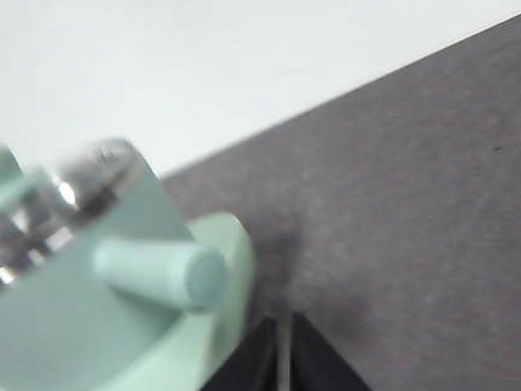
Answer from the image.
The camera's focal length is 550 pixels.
The Euclidean distance from the gripper fingertips to the lid seen at [31, 215] is 230mm.
